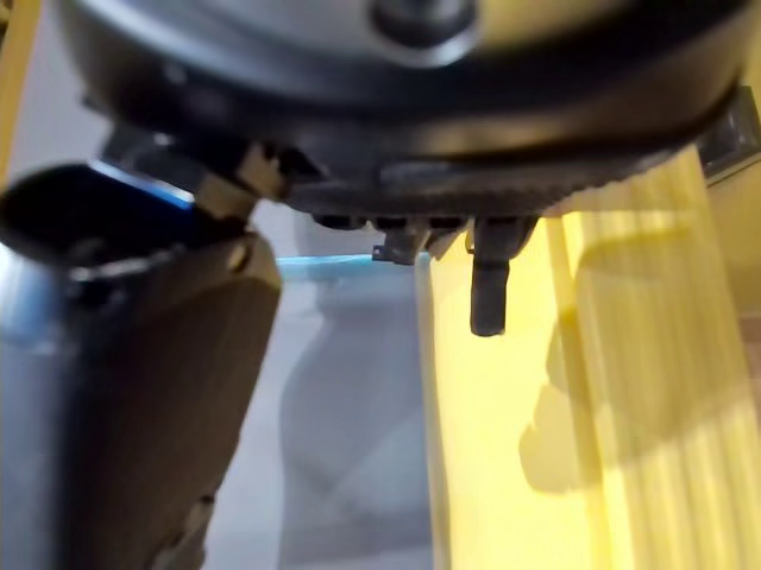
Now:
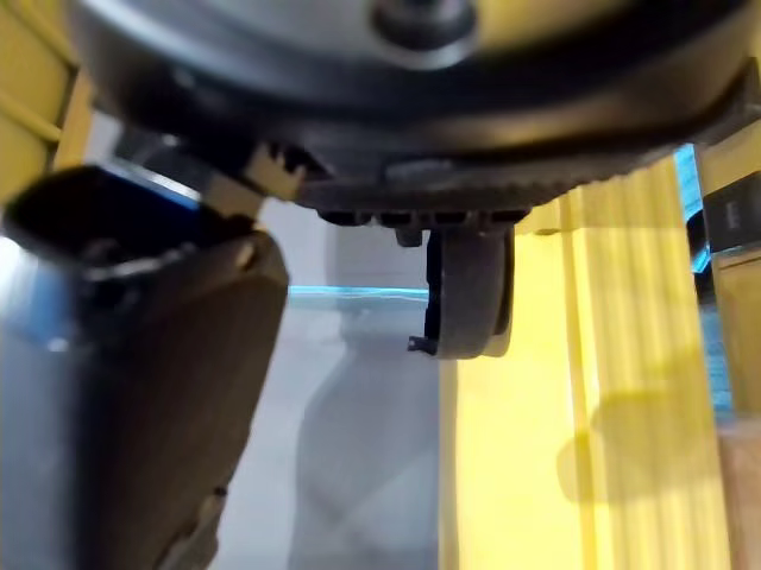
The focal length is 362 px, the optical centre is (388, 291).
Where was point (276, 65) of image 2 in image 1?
moved
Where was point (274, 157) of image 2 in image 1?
on the gripper
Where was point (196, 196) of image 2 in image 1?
moved
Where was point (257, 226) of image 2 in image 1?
on the gripper
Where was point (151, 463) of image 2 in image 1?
on the gripper
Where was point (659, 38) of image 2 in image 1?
on the gripper
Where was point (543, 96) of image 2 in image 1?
on the gripper
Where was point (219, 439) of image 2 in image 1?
on the gripper
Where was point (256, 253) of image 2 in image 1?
on the gripper
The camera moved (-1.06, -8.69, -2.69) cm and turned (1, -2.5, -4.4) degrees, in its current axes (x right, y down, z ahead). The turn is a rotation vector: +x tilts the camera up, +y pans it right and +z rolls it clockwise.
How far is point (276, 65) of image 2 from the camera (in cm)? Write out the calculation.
Match in image 1: it moved, so can't triangulate
Depth ≈ 4.8 cm
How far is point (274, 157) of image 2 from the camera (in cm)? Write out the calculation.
Match in image 1: it moves with the camera, so can't triangulate
Depth ≈ 5.7 cm
